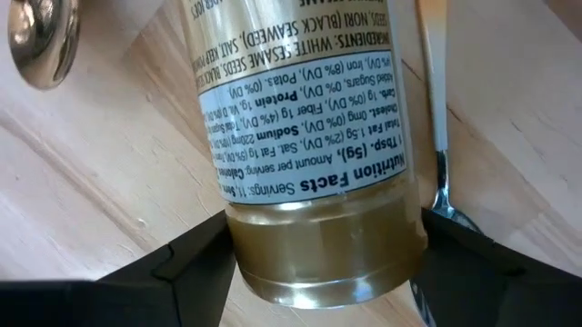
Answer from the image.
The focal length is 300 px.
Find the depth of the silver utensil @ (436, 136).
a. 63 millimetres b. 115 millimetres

b. 115 millimetres

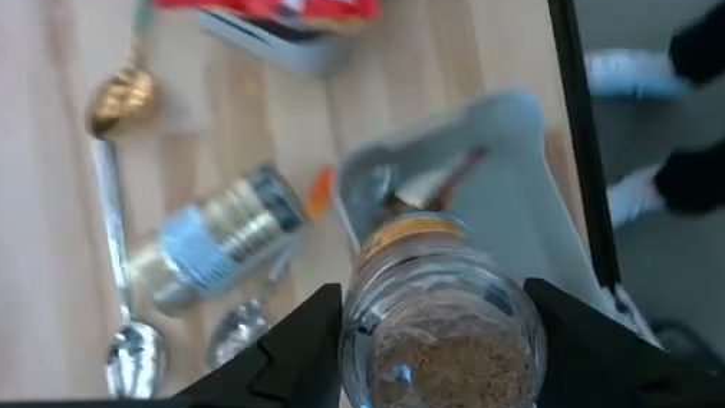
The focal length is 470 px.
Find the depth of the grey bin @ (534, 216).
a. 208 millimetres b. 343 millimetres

b. 343 millimetres

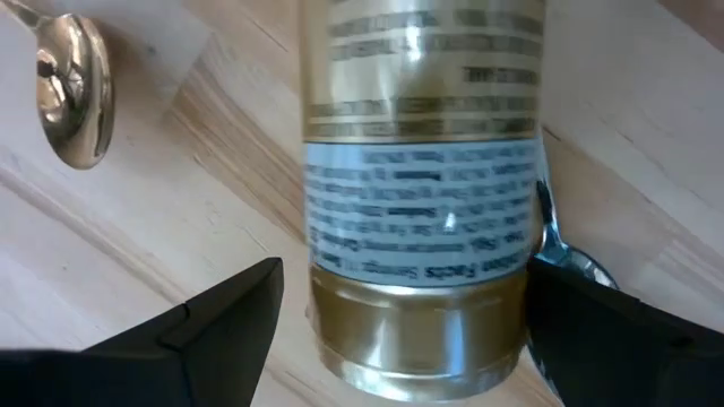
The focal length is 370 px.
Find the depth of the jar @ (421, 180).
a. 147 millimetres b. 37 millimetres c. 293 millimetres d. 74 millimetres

d. 74 millimetres

